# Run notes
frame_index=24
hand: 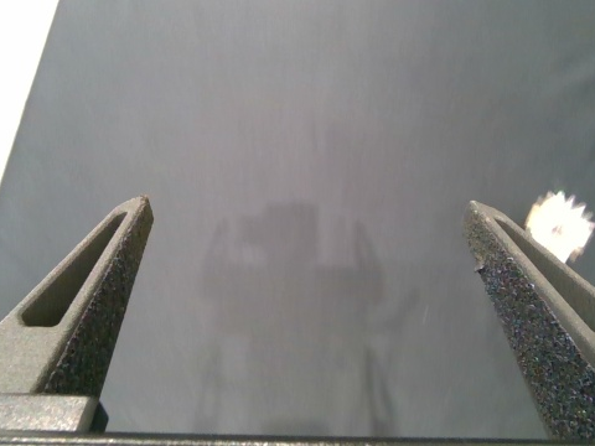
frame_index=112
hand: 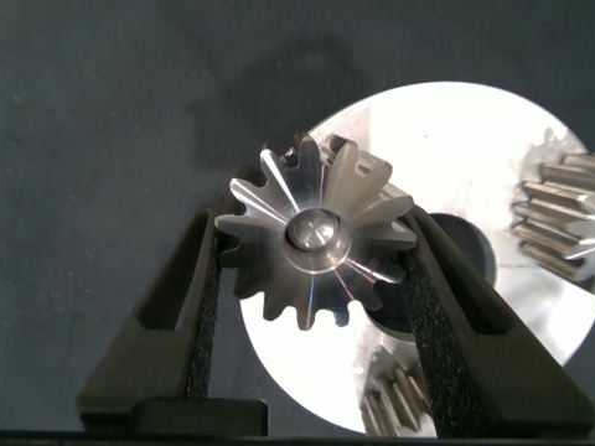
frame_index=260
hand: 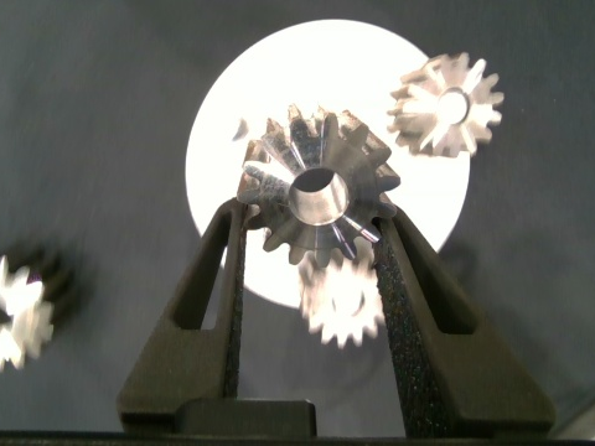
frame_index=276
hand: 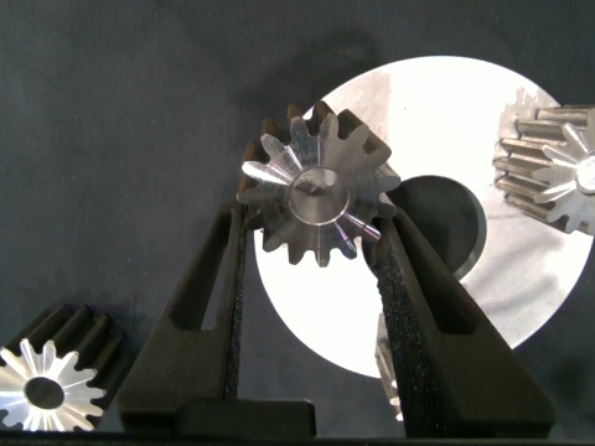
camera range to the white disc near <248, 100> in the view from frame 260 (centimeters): 19
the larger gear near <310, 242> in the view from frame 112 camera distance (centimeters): 11
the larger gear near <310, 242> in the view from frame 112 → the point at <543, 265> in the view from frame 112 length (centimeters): 9
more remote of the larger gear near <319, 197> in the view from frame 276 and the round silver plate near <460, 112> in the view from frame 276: round silver plate
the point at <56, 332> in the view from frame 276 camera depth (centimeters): 16
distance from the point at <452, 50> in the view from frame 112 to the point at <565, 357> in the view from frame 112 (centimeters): 13
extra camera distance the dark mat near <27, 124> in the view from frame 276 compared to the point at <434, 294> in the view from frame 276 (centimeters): 6
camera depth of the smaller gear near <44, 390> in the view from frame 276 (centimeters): 16
